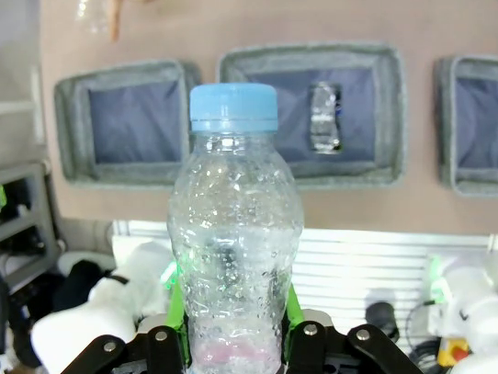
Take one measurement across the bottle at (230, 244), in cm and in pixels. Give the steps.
Physical size ~ 4.1 cm
Opposite edges: (172, 244), (297, 244)
Size in pixels = 297 - 172 = 125 px
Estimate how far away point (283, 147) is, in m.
0.575
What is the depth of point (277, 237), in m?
0.102
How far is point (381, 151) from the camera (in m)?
0.520
